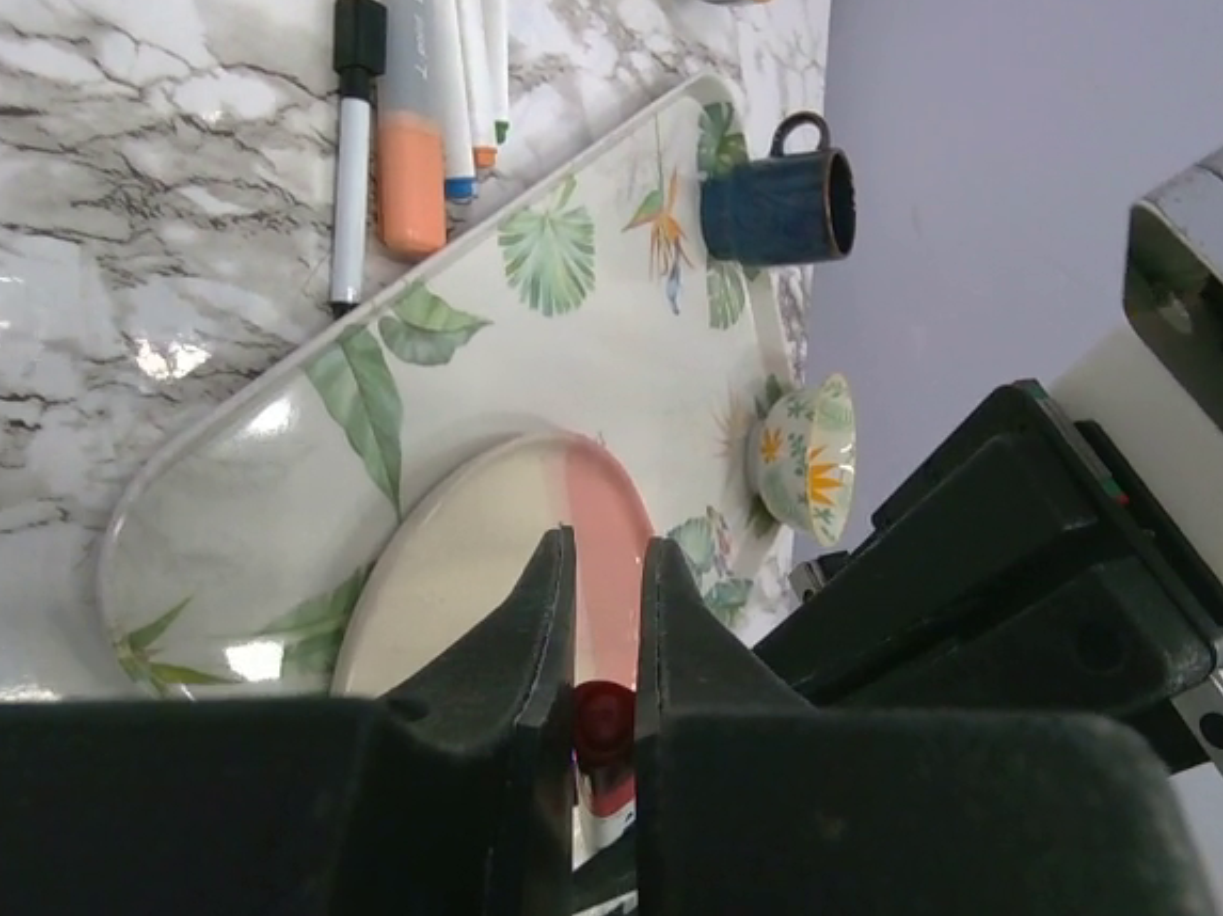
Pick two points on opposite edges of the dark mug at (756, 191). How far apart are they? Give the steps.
Real span: about 9.0 cm
Edge pixels: (703, 196), (852, 183)
Apparent span = sqrt((852 - 703)^2 + (196 - 183)^2) = 150 px
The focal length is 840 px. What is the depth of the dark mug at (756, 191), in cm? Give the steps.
Distance = focal length * real span / apparent span = 840 * 9.0 / 150 = 50.4 cm
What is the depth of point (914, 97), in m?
0.73
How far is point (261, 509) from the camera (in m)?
0.25
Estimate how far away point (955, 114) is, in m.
0.71
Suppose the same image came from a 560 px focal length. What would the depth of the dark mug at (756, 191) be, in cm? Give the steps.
Distance = focal length * real span / apparent span = 560 * 9.0 / 150 = 33.6 cm
